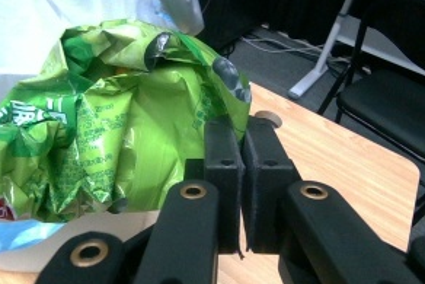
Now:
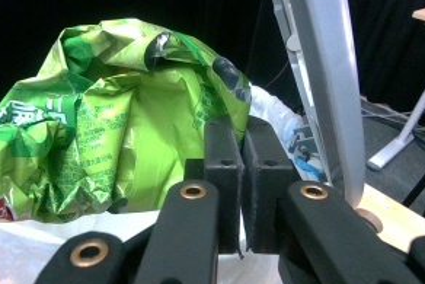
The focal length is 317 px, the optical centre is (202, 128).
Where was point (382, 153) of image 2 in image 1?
[300, 83]
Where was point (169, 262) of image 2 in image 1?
on the gripper
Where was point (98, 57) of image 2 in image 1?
moved
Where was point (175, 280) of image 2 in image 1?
on the gripper
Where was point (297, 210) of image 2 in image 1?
on the gripper
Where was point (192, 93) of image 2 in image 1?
moved
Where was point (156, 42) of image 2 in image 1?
moved
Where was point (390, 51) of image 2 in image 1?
out of view
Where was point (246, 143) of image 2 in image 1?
on the gripper
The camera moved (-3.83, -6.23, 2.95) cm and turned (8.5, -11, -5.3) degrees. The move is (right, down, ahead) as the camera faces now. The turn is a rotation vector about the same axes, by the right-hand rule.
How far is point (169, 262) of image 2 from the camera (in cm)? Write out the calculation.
Same point in image 1: it moves with the camera, so can't triangulate
Depth by eye ≈ 5.3 cm
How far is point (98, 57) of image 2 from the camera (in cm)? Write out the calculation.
Same point in image 1: it moved, so can't triangulate
Depth by eye ≈ 11.3 cm
